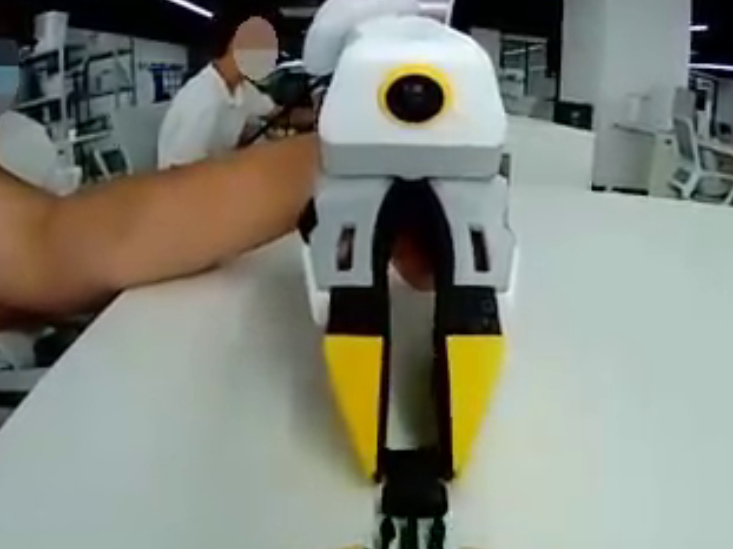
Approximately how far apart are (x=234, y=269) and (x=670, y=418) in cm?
29.8

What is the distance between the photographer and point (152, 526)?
5.33 inches

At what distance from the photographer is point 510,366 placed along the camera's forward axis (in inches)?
8.73

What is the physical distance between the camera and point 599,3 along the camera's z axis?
12.698ft

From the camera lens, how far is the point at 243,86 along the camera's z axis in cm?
163.4

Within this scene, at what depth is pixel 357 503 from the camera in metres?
0.146

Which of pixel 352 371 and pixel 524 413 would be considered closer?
pixel 352 371

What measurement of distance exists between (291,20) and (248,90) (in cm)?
468.8

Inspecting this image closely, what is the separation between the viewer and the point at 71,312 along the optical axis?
0.333 m

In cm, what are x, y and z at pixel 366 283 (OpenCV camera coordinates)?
(0.0, 0.3, 18.1)

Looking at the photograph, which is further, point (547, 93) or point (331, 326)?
point (547, 93)

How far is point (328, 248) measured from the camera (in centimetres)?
19.0

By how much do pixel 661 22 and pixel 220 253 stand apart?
5075 millimetres

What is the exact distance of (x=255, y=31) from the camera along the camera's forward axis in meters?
1.542

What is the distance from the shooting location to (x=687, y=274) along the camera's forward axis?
0.337 m

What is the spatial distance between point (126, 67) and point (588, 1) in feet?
16.907

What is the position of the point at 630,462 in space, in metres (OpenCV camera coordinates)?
(0.096, 0.067, 0.153)

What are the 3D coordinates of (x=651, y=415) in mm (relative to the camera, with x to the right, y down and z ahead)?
(119, 57, 177)

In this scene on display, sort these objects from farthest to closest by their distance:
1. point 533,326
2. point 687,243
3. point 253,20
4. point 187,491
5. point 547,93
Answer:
point 547,93
point 253,20
point 687,243
point 533,326
point 187,491

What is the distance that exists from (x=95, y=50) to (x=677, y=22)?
6.165 meters

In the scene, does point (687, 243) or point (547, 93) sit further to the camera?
point (547, 93)

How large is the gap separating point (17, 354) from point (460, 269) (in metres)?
0.722

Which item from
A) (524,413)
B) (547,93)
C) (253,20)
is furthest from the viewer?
(547,93)
